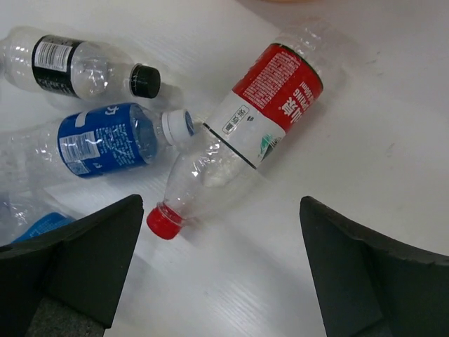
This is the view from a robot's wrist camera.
If we cropped this photo down to only its right half, would the blue-label bottle at (106, 144) still be in it?
Options: yes | no
Answer: no
In a 1x2 grid whose cells are indexed by increasing x, which cell contains the blue-label bottle at (106, 144), column 0 or column 1?
Options: column 0 | column 1
Answer: column 0
